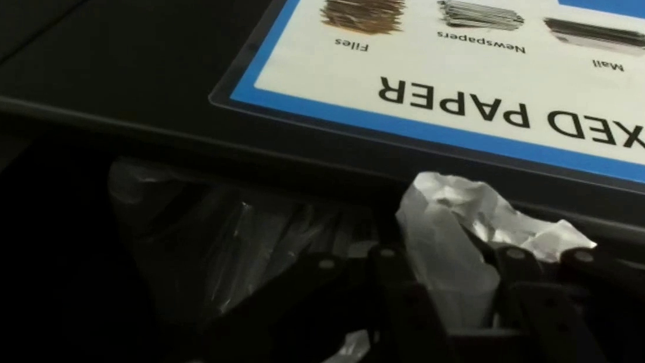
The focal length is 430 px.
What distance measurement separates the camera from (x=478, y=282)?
4.85 inches

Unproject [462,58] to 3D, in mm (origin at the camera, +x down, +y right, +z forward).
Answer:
(-62, 71, 214)

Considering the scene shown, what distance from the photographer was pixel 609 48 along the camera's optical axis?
0.24 m

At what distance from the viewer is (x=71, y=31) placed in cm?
19.9

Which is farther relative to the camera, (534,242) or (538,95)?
(538,95)

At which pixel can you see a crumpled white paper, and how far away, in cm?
(438,219), 13.9 cm

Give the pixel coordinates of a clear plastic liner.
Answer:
[240,260]

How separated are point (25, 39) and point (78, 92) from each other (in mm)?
47

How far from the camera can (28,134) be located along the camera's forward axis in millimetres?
179

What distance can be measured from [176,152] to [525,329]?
0.13 m

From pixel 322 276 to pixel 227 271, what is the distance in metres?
0.32

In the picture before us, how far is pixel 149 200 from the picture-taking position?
24.8 cm

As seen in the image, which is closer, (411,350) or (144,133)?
(411,350)

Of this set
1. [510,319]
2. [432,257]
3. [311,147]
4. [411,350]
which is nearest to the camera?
[411,350]

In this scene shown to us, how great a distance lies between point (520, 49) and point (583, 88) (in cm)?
3.9

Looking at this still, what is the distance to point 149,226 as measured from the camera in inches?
10.30

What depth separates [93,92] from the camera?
0.571 ft

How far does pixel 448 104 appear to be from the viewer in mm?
188

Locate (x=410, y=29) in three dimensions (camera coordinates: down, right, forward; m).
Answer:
(-0.082, 0.048, 0.229)
